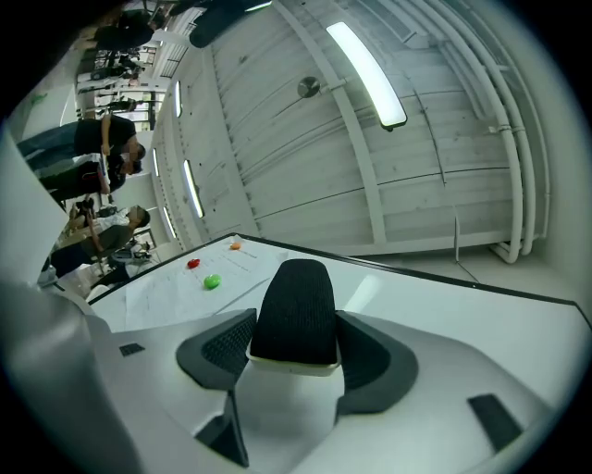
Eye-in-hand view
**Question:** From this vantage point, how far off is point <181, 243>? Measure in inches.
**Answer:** 184.0 inches.

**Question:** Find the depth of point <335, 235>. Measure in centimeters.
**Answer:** 155.6 centimeters.

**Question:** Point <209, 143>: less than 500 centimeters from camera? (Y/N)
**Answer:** Y.

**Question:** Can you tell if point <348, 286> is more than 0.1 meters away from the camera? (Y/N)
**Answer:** Y.

